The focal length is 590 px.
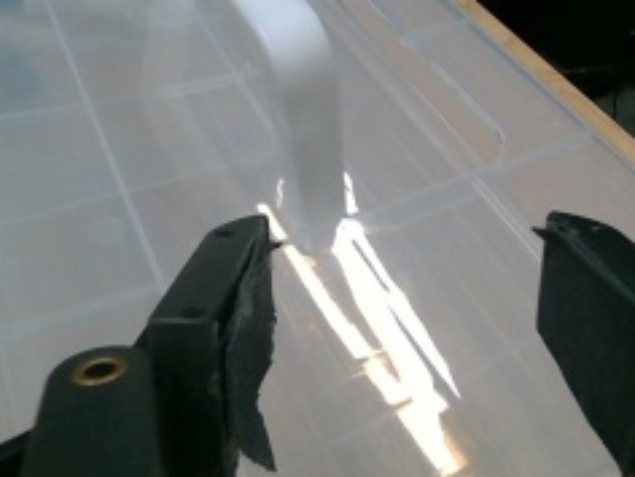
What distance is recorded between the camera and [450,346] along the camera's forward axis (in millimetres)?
313

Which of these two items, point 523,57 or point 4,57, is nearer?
point 4,57

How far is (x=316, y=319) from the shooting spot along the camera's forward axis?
1.037 ft

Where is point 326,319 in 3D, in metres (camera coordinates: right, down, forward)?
(0.006, 0.043, 0.317)

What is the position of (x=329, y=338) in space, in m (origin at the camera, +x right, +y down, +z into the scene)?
(0.007, 0.052, 0.310)

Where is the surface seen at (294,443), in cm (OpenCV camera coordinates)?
(-1.0, 9.5, 27.7)

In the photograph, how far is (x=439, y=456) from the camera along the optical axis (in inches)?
10.97

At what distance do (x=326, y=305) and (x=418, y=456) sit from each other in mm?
91

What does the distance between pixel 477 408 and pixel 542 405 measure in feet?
0.116

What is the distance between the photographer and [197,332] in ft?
0.229

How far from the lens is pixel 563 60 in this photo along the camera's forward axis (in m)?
1.576

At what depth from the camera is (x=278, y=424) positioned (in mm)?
282

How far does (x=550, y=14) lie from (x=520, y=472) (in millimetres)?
1544

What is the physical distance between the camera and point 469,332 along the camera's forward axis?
0.319 m

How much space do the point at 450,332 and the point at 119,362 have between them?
0.886 ft

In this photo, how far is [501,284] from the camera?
13.42 inches

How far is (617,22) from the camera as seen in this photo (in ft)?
4.629

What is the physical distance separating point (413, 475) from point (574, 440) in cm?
8.6

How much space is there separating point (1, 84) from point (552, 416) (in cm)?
37.9
